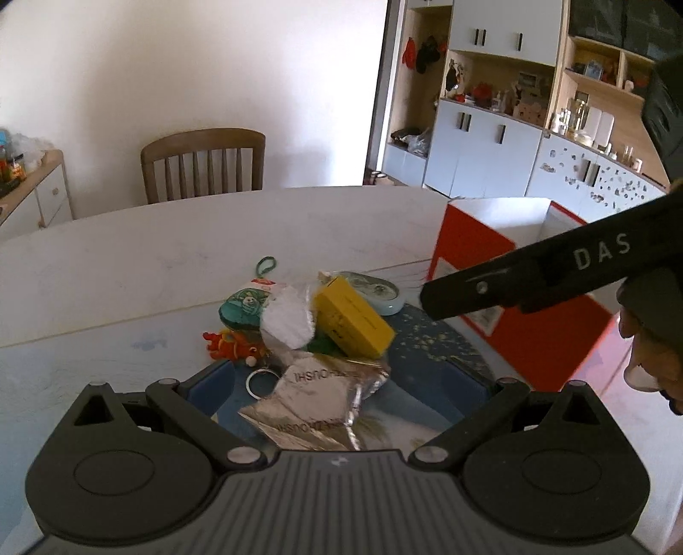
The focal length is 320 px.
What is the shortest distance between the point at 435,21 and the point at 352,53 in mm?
2189

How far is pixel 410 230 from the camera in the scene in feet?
1.667

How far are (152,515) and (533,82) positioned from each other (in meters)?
2.808

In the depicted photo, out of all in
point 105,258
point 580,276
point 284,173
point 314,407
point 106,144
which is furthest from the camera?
point 284,173

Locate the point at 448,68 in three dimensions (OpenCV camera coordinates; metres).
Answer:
(0.919, -1.803, 2.104)

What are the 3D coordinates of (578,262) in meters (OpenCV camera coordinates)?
(0.081, -0.007, 0.086)

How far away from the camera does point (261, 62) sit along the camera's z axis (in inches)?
37.29

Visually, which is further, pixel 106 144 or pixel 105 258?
pixel 106 144

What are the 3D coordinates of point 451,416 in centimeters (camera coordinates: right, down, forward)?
(9.2, 10.8, 23.5)

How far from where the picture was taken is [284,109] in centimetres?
111.1

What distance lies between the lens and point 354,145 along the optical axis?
1349 mm

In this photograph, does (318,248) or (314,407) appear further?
(318,248)

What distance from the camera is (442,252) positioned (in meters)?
0.345

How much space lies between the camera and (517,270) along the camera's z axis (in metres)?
0.107

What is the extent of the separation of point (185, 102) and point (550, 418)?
1.242 metres

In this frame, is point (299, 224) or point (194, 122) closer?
point (299, 224)

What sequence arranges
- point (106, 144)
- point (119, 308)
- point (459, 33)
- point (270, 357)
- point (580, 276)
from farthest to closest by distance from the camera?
point (459, 33)
point (106, 144)
point (119, 308)
point (270, 357)
point (580, 276)

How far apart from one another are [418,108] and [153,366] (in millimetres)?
3411

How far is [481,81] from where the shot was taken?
2.166m

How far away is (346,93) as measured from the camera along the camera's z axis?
1.177m

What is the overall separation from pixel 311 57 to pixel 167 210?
950 millimetres

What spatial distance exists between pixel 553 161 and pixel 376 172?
72.21 inches

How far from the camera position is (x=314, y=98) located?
3.716 ft
